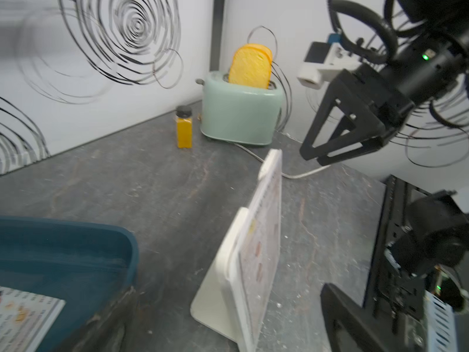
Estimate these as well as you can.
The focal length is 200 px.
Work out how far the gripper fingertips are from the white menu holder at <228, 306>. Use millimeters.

around 89 mm

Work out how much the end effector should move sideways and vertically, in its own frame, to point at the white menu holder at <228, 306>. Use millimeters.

1 mm to the right, 79 mm down

